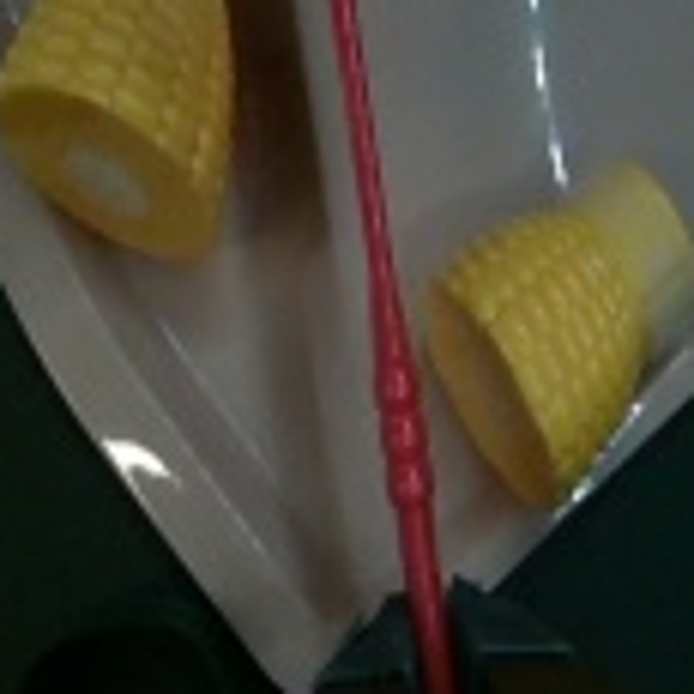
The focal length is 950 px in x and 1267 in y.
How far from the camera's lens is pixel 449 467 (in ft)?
0.59

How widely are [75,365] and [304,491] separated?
0.05 meters

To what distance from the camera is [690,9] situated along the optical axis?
19.2 cm

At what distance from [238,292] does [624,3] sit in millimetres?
87

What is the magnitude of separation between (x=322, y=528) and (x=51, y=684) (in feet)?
0.18

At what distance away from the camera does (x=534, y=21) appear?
19.1cm

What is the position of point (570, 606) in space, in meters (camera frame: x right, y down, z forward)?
(0.045, 0.039, 0.185)

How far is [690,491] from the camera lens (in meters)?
0.19

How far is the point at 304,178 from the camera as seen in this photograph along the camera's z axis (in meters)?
0.19

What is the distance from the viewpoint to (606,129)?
189mm

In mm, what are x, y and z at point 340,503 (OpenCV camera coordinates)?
(-1, 23, 184)

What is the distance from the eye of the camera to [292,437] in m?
0.18

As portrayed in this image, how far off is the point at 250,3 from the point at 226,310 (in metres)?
0.04

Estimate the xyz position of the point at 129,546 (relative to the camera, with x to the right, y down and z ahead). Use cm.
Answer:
(-4.3, 3.0, 18.7)

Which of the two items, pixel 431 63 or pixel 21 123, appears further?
pixel 431 63

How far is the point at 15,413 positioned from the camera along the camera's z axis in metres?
0.19

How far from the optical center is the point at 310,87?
19.0cm

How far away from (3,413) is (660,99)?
0.14m

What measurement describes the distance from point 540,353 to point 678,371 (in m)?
0.04

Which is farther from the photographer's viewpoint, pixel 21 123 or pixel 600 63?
pixel 600 63
